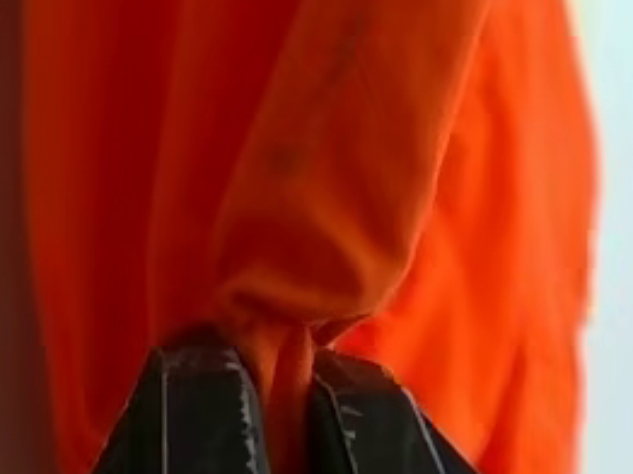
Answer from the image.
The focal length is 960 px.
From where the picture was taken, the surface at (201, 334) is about 8.4 cm away.
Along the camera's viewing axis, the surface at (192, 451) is 6.8 cm out.
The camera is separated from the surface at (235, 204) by 8.4 cm.
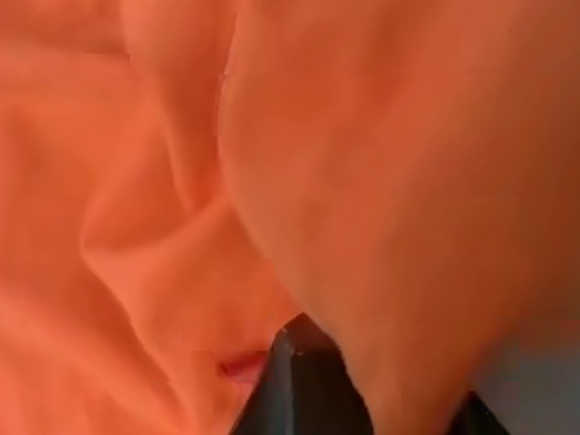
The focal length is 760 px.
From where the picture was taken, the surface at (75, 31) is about 15.4 cm away.
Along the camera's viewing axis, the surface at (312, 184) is 7.3 cm out.
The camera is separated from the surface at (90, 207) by 13.7 cm.
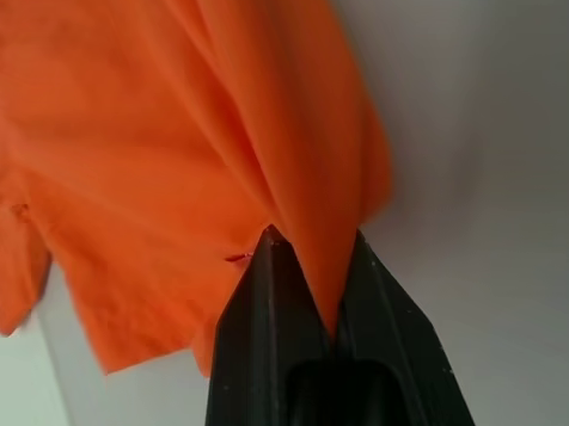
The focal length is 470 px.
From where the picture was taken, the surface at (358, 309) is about 6.7 cm away.
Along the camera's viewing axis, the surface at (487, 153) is 14.1 cm out.
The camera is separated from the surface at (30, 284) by 22.4 cm.
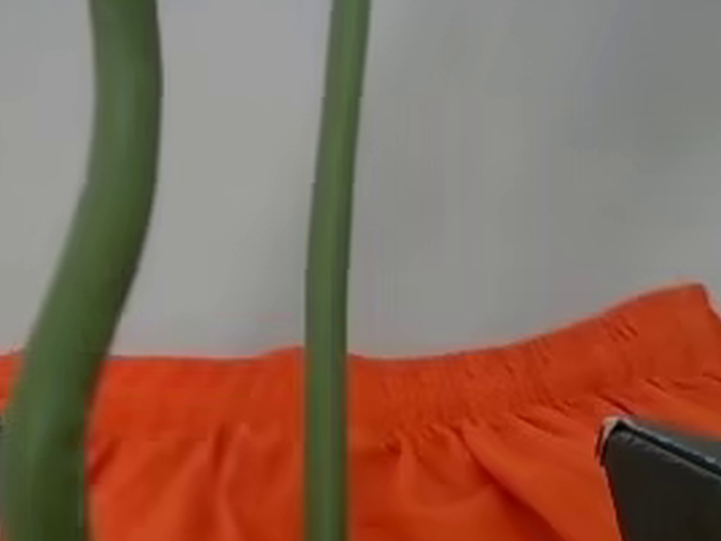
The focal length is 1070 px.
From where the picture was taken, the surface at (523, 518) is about 26.1 cm away.
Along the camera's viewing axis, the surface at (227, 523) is 26.3 cm out.
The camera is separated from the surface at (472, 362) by 30.6 cm.
